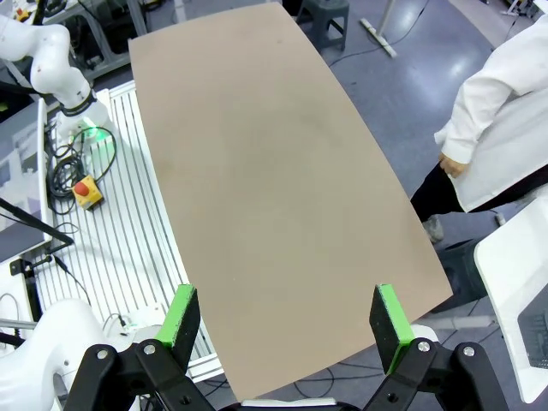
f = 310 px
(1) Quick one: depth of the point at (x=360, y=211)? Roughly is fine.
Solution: around 77 cm
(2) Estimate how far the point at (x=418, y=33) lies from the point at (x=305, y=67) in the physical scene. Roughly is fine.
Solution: around 225 cm
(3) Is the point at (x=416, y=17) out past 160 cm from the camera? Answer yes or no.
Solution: yes
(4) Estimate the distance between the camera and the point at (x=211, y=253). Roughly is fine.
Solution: around 71 cm
